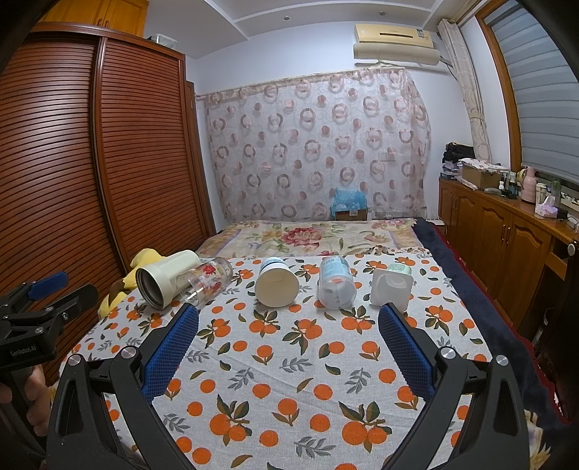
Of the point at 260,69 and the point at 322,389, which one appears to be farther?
the point at 260,69

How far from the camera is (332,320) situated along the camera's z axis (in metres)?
0.312

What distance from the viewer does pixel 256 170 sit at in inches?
88.76

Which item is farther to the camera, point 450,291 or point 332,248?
point 332,248

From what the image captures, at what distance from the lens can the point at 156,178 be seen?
104.8cm

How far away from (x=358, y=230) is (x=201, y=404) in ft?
4.382

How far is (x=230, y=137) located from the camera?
2.155 metres

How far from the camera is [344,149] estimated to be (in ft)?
6.540

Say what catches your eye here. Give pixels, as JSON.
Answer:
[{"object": "blue band", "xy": [274, 261]}]

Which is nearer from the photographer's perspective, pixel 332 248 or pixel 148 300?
pixel 148 300

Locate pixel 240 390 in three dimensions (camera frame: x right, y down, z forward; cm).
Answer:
(-5.6, 17.1, 21.5)

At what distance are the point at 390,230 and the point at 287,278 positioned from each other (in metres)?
1.170

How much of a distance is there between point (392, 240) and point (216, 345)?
112.7 centimetres

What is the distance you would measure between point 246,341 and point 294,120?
216.5 centimetres

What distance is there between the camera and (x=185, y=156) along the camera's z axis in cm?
129.5

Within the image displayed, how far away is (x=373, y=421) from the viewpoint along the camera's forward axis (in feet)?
0.514

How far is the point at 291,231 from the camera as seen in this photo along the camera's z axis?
4.916ft

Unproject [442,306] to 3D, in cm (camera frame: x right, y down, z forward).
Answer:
(24.4, 10.1, 28.4)
